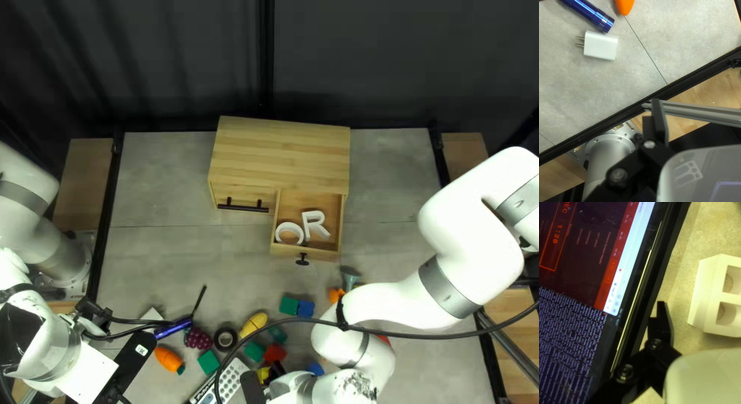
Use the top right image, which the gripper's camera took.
Prompt: Does the gap between the lens and the white charger near column 601, row 45 exceed 22cm?
Response: Yep

Prompt: Checking: how far is the spot at pixel column 674, row 61 from my camera right now?
Response: Approximately 37.6cm

Prompt: How much distance separates the camera from the spot at pixel column 633, row 165?
Response: Approximately 10.1cm

Prompt: The spot at pixel column 698, row 187 further away than the spot at pixel column 622, row 19?
Response: Nope

Prompt: Let me know the depth of the spot at pixel column 648, row 43.
Response: Approximately 35.4cm

Prompt: Compute the depth of the spot at pixel column 650, row 19 in camera coordinates.
Response: Approximately 33.3cm

Prompt: How long would a straight line from the white charger near column 601, row 45 to the spot at pixel column 648, row 43 be?
Response: Approximately 8.3cm

Prompt: Distance of the spot at pixel column 714, row 34 from the lens?
Response: Approximately 35.1cm

